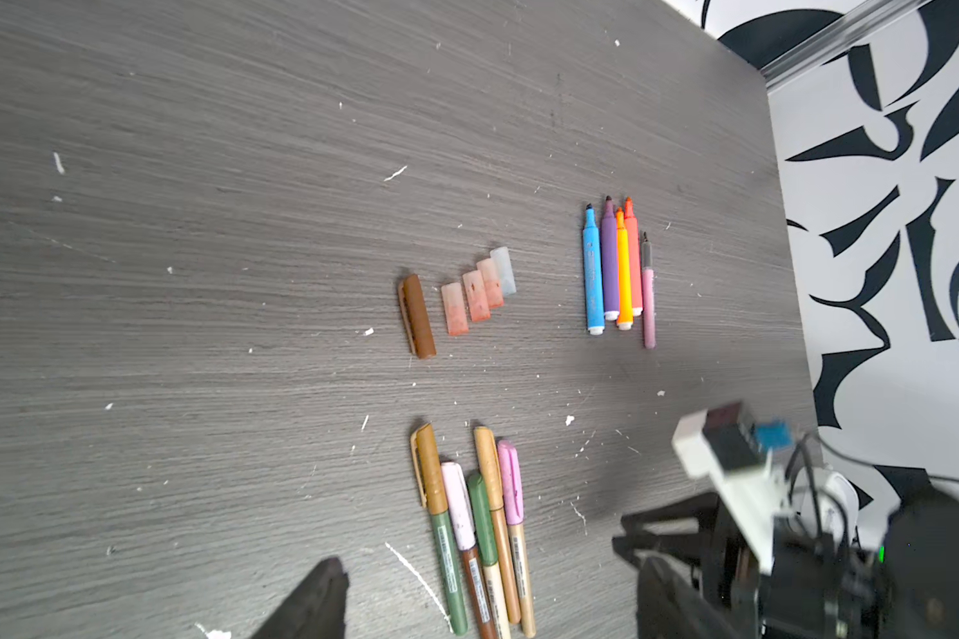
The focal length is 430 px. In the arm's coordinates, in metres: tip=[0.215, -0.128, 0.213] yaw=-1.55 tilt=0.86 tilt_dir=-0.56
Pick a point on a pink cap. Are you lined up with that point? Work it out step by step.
Pink cap: at (508, 457)
Spot straight below the gripper: (302, 496)
Offset right in the image ≈ 0.145 m
Offset up in the image ≈ 0.019 m
Image right, in the arm's axes = (cos(yaw), sin(yaw)) = (cos(-1.55), sin(-1.55)) = (0.021, -1.000)
Image up, in the arm's axes = (-sin(yaw), cos(yaw)) = (1.000, 0.021)
Move = offset right × image right + offset up × image up = 0.145 × (0.021, -1.000) + 0.019 × (1.000, 0.021) = (0.022, -0.145) m
Target = tip + move = (0.215, -0.128) + (0.022, -0.145) = (0.237, -0.273) m
Length of the move = √(0.022² + (-0.145)²) = 0.147 m
Lined up (within 0.02 m)? 0.147 ≥ 0.02, so no
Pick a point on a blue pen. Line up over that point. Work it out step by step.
Blue pen: at (594, 298)
Spot straight below the gripper: (302, 496)
Offset right in the image ≈ 0.245 m
Offset up in the image ≈ 0.154 m
Image right, in the arm's axes = (cos(yaw), sin(yaw)) = (cos(-1.55), sin(-1.55)) = (0.021, -1.000)
Image up, in the arm's axes = (-sin(yaw), cos(yaw)) = (1.000, 0.021)
Move = offset right × image right + offset up × image up = 0.245 × (0.021, -1.000) + 0.154 × (1.000, 0.021) = (0.159, -0.242) m
Target = tip + move = (0.215, -0.128) + (0.159, -0.242) = (0.374, -0.370) m
Length of the move = √(0.159² + (-0.242)²) = 0.290 m
Lined up already (within 0.02 m)? 0.290 ≥ 0.02, so no
